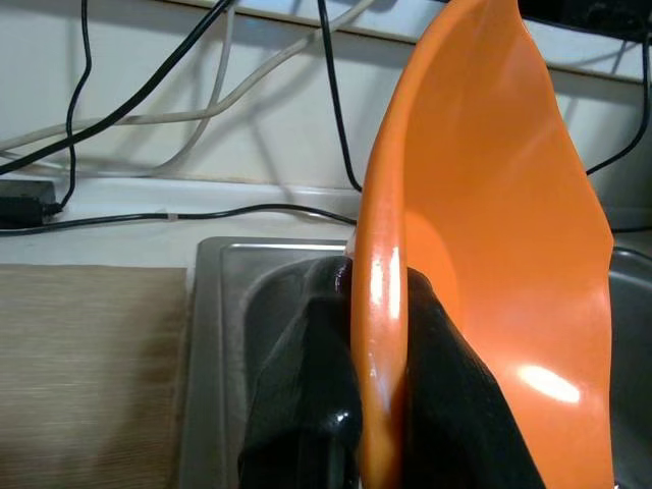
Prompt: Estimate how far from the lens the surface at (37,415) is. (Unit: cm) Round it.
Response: About 19 cm.

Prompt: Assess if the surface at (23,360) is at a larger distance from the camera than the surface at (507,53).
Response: Yep.

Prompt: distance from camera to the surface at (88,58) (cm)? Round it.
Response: About 36 cm.

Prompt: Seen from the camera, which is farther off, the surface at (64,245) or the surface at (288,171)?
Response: The surface at (288,171).

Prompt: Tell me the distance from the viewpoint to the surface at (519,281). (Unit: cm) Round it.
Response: About 20 cm.

